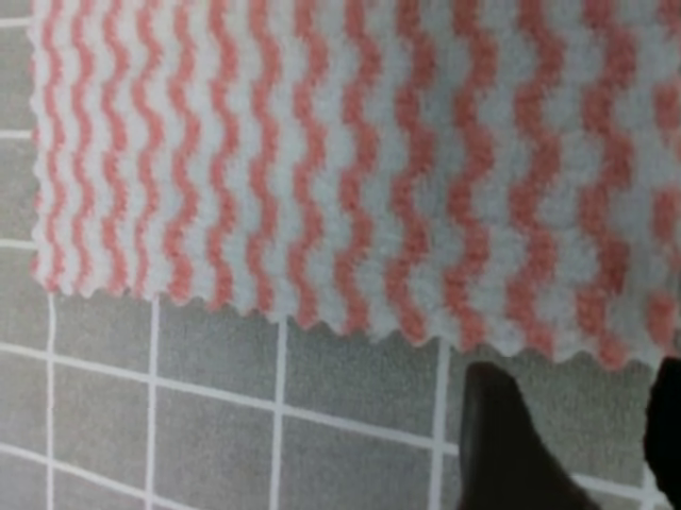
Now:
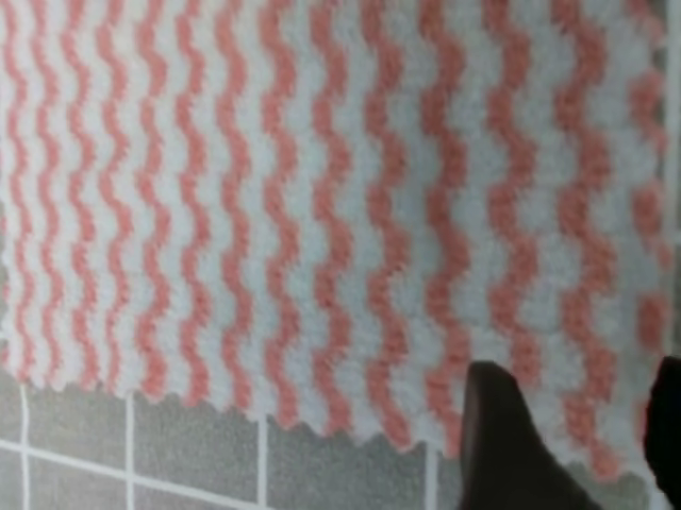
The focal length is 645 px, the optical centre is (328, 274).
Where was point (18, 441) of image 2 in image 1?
[45, 349]
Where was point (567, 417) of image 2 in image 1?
[578, 308]
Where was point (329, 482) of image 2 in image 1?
[345, 380]
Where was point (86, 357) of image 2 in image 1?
[114, 264]
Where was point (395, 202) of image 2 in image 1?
[422, 104]
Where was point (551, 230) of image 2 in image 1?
[575, 127]
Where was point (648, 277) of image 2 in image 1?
[666, 171]
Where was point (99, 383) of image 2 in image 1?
[126, 288]
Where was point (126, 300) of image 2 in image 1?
[155, 207]
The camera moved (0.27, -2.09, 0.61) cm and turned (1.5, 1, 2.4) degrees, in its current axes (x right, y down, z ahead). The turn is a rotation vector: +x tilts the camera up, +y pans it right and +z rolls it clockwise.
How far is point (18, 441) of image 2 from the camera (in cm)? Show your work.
In image 1: (45, 349)
Lens distortion: small
Corrected for the turn = (45, 349) rotated by (-1.5, -1, -2.4) degrees = (34, 379)
Parallax in y = 379 - 441 = -62 px
Pixels from centre = 379 - 274 = 105 px
Depth = (focal length * move down - pixels from centre * move ahead) / parallax = (645 * (-2.09) - 105 * 0.61) / (-62) = (-1348.05 - 64.05) / (-62) = -1412.1 / (-62) = 22.8 cm
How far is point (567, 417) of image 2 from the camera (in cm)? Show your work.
In image 1: (578, 308)
Lens distortion: small
Corrected for the turn = (578, 308) rotated by (-1.5, -1, -2.4) degrees = (567, 314)
Parallax in y = 314 - 417 = -103 px
Pixels from centre = 314 - 274 = 40 px
Depth = (focal length * move down - pixels from centre * move ahead) / parallax = (645 * (-2.09) - 40 * 0.61) / (-103) = (-1348.05 - 24.4) / (-103) = -1372.45 / (-103) = 13.3 cm
